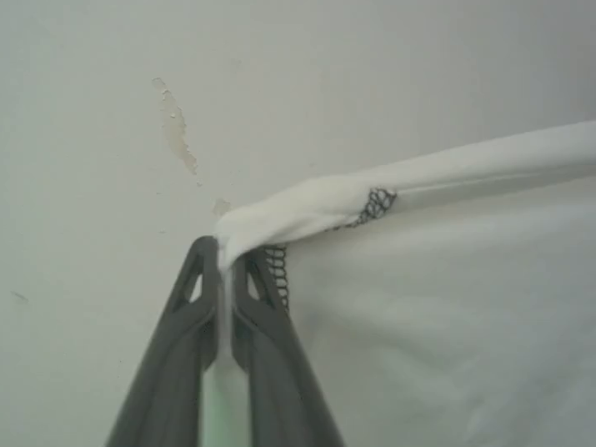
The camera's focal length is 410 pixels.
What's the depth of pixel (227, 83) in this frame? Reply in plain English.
Pixel (227, 83) appears at a camera distance of 259 mm.
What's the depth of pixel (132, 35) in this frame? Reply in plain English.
Pixel (132, 35) appears at a camera distance of 236 mm.
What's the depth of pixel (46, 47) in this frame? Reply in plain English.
Pixel (46, 47) appears at a camera distance of 215 mm.
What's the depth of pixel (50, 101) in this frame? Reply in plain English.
Pixel (50, 101) appears at a camera distance of 217 mm.
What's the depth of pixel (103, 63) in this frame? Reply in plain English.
Pixel (103, 63) appears at a camera distance of 229 mm.
